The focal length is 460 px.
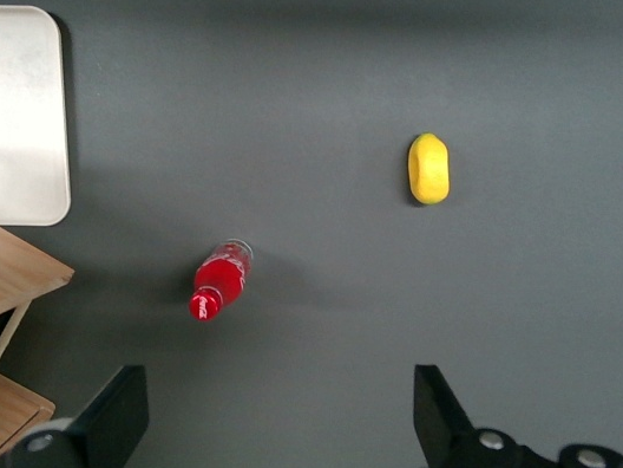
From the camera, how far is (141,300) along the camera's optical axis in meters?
0.61

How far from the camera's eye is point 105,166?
578 millimetres

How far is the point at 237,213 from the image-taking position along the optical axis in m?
0.59

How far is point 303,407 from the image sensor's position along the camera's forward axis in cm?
64.7

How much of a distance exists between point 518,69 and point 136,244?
1.777 feet

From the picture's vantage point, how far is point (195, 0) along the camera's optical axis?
0.54 meters

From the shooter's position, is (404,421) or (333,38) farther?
(404,421)

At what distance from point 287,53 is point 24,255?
36.8 cm

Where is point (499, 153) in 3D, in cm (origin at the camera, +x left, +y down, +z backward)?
(-24.3, -10.5, -58.6)

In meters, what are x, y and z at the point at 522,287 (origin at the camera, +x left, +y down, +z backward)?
(-0.285, 0.072, -0.621)

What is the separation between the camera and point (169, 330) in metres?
0.62

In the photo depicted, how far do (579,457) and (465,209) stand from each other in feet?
1.75

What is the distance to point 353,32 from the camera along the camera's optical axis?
55.4cm

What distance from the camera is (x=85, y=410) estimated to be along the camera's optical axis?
11.4cm

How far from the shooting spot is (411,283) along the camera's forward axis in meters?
0.62

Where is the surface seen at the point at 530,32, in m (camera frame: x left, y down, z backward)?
(-0.273, -0.252, -0.559)

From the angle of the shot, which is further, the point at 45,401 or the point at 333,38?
the point at 45,401

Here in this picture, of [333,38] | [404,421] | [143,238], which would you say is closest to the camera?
[333,38]

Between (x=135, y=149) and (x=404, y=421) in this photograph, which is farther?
(x=404, y=421)

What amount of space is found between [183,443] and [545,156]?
24.95 inches

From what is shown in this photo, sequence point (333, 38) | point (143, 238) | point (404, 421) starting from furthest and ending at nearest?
point (404, 421)
point (143, 238)
point (333, 38)

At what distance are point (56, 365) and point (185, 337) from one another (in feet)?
0.62

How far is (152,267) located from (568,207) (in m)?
0.56
